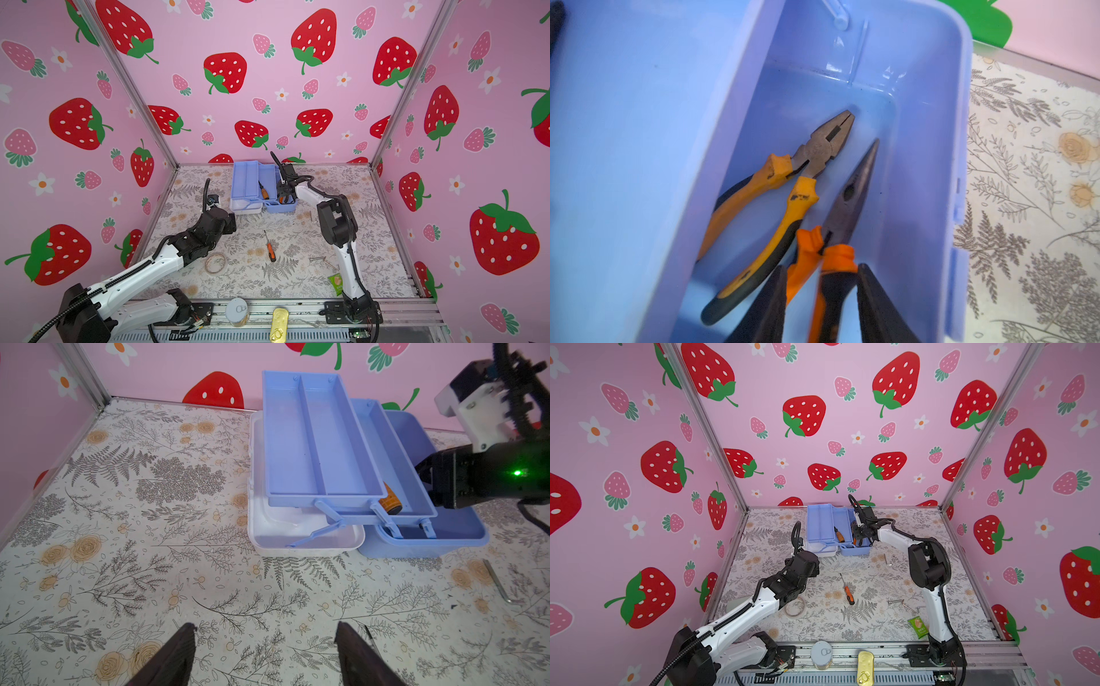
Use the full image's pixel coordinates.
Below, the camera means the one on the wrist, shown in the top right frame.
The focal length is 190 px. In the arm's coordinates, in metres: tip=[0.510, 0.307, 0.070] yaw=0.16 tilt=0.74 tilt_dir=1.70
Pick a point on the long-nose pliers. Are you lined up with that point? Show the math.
Long-nose pliers: at (850, 201)
Going straight down, the gripper lands at: (819, 276)
Gap right in the image ≈ 0.023 m
Gap up in the image ≈ 0.037 m
Image right, in the arm's axes = (cos(yaw), sin(yaw)) = (cos(0.16), sin(0.16)) = (0.987, 0.159)
Image up, in the arm's axes = (-sin(yaw), cos(yaw)) = (-0.159, 0.987)
Move = gap right · image right + gap up · image up = 0.023 · (0.987, 0.159) + 0.037 · (-0.159, 0.987) = (0.017, 0.040) m
New position = tip + move = (0.510, 0.307) + (0.017, 0.040) = (0.527, 0.347) m
Length of the move = √(0.017² + 0.040²) = 0.043 m
Lined up (within 0.02 m)? 0.043 ≥ 0.02, so no
